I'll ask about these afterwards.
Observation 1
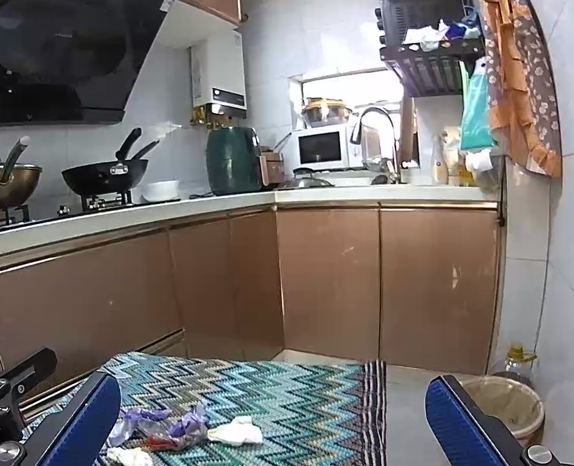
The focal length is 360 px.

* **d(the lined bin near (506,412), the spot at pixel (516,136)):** 78 centimetres
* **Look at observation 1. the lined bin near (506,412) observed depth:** 80 centimetres
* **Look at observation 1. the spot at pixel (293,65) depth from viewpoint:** 202 centimetres
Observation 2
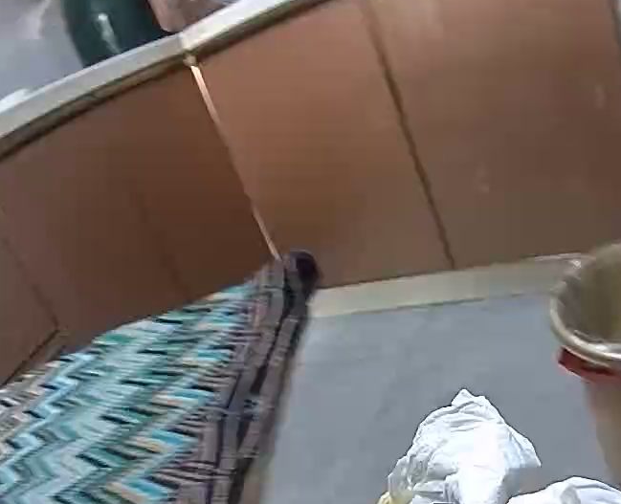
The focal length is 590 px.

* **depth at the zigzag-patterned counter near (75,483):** 38 centimetres
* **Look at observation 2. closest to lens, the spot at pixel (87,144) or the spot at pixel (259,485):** the spot at pixel (259,485)
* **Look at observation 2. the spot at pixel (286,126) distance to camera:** 130 centimetres
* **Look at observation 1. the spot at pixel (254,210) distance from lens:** 140 centimetres
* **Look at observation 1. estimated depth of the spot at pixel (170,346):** 100 centimetres
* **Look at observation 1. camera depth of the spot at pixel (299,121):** 206 centimetres
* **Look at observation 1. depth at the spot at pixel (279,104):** 209 centimetres
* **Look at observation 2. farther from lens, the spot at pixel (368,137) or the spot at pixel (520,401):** the spot at pixel (368,137)
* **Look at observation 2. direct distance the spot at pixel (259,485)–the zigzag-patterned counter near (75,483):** 16 centimetres
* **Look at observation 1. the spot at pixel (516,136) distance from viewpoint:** 83 centimetres
